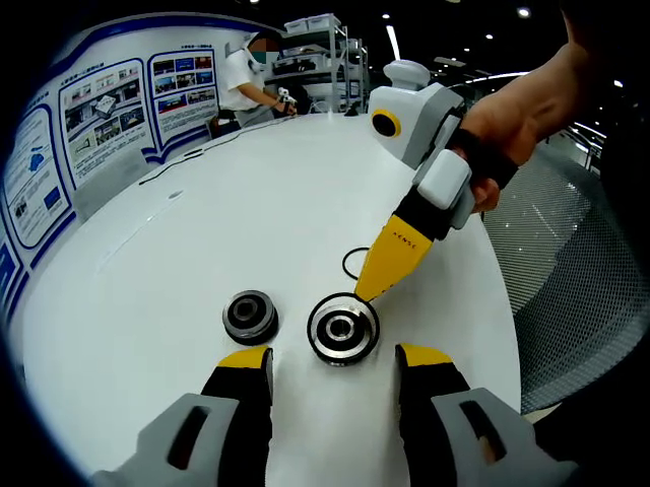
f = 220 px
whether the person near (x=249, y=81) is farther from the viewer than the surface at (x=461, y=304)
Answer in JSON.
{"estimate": true}
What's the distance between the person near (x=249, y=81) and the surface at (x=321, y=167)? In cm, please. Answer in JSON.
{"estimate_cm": 126}
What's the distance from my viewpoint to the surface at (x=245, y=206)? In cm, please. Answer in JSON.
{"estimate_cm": 31}
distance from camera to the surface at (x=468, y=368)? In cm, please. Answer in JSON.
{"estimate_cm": 12}
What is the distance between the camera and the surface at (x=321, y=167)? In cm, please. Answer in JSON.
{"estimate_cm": 42}
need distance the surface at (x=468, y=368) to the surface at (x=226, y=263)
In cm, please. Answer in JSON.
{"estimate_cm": 25}
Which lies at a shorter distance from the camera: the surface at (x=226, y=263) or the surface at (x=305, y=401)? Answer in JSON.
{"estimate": "surface at (x=305, y=401)"}
